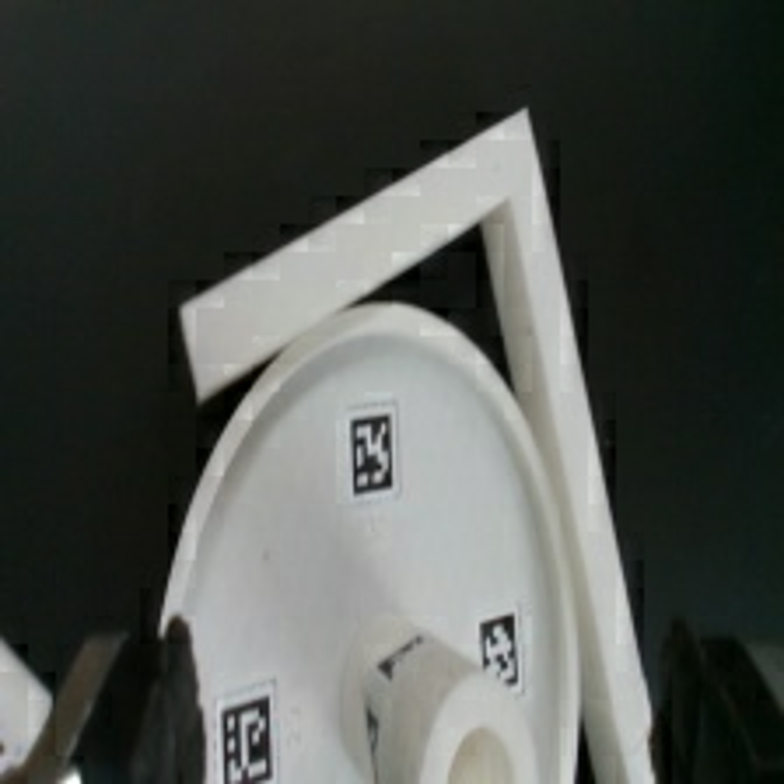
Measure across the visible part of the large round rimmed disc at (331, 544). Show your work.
True span ≈ 17.4 cm
Endpoints: (179, 547), (556, 541)
Apparent span = √((556 − 179)² + (547 − 541)²) = 377 px
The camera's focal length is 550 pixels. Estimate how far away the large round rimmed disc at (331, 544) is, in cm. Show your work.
Distance = focal length × true span ÷ apparent span = 550 × 17.4 ÷ 377 = 25.4 cm
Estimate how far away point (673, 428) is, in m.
0.33
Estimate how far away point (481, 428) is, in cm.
27.7
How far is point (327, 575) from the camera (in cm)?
24.9
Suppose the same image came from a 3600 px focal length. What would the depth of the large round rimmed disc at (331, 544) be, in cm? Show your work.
Distance = focal length × true span ÷ apparent span = 3600 × 17.4 ÷ 377 = 166.2 cm
